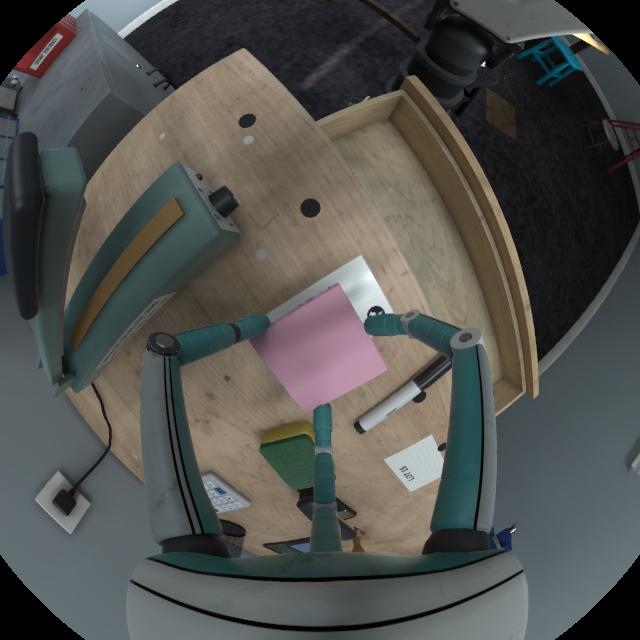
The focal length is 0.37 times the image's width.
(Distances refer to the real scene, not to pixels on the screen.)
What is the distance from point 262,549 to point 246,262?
67.9 centimetres

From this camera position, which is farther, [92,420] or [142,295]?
[92,420]

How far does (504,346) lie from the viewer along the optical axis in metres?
0.387

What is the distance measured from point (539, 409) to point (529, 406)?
0.083 metres

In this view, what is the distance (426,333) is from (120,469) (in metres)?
0.587

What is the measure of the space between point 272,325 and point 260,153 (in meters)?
0.166

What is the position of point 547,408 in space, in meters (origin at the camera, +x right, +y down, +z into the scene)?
(1.459, 0.568, 0.961)

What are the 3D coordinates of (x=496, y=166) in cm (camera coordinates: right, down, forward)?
(101.4, -88.2, 90.6)

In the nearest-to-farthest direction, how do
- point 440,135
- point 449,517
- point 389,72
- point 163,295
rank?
1. point 449,517
2. point 163,295
3. point 440,135
4. point 389,72

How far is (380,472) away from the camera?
0.299 meters

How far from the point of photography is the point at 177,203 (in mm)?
138

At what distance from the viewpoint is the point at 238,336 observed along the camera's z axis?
12.8 centimetres

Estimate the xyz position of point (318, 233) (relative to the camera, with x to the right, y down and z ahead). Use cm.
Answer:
(-0.1, -7.9, 20.9)

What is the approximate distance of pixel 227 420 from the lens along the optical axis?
0.267 m

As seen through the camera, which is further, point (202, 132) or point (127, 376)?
point (127, 376)

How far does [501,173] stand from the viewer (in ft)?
3.007

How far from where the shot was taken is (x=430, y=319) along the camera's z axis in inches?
4.48

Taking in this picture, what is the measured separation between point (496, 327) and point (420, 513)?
1.365ft

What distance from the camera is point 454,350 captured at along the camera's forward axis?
0.083 m

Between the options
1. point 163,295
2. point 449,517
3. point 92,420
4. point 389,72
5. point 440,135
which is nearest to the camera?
point 449,517

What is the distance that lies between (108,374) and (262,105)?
0.402 m

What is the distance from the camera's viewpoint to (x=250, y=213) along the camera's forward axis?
20.2 cm

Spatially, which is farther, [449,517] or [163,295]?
[163,295]
